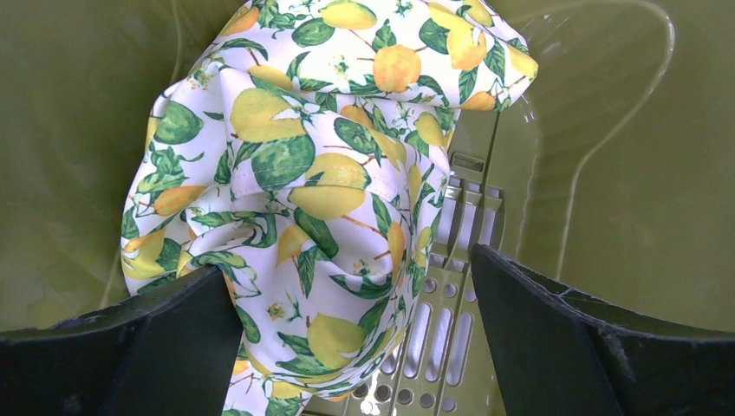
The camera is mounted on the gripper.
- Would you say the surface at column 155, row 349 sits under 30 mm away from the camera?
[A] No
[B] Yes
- A
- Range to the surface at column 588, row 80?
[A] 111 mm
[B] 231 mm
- B
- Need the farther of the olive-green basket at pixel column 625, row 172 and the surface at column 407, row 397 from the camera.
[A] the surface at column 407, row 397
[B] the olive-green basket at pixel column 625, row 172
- A
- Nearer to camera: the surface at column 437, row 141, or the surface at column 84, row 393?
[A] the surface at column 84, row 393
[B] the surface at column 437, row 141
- A
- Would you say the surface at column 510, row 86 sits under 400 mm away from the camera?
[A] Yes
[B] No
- A
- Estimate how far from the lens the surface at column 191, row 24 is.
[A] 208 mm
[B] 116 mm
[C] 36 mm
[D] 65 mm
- A
